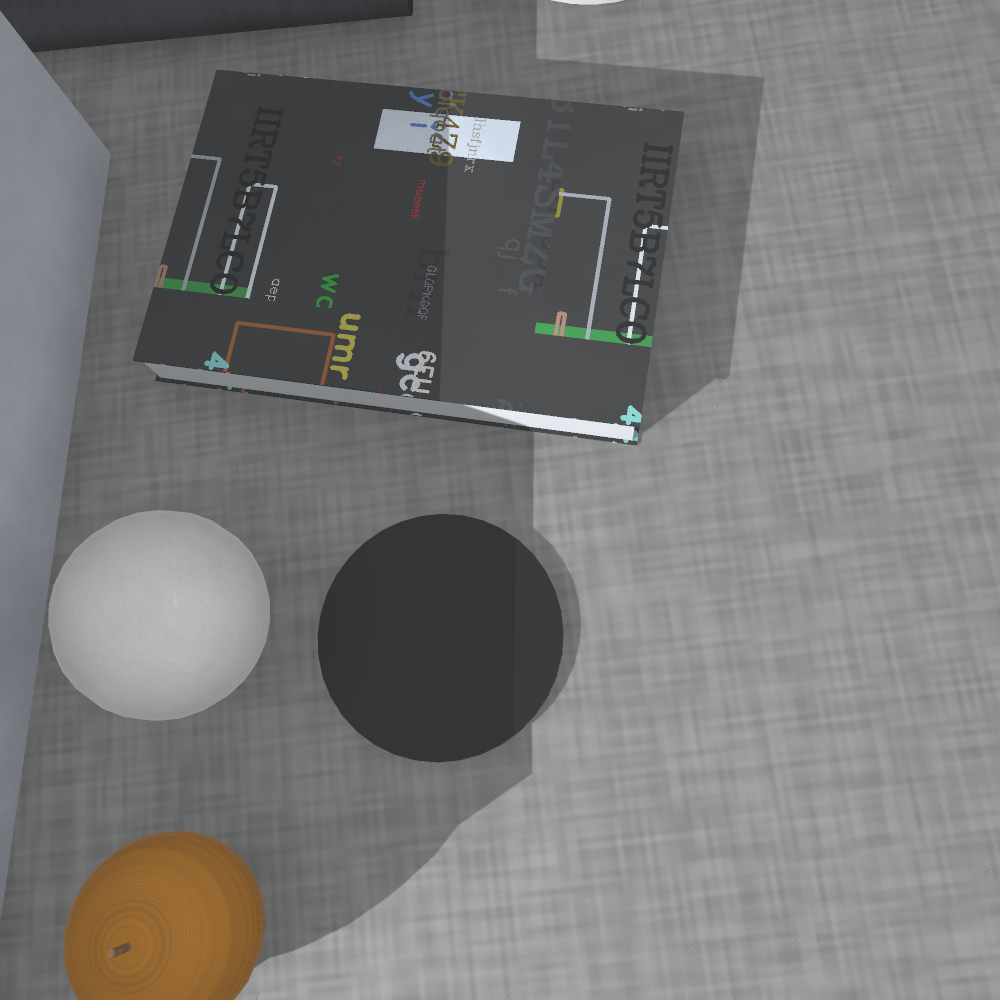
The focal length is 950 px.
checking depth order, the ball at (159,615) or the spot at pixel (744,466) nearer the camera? ball at (159,615)
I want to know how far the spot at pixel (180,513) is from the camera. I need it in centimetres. 33
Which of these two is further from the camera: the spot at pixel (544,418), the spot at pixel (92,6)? spot at pixel (92,6)
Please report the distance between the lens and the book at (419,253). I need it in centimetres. 38
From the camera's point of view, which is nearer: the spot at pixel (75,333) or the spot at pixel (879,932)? spot at pixel (879,932)
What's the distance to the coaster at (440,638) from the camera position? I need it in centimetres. 36
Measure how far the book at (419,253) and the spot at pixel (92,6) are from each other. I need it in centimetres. 20
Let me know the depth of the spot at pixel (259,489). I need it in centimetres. 38
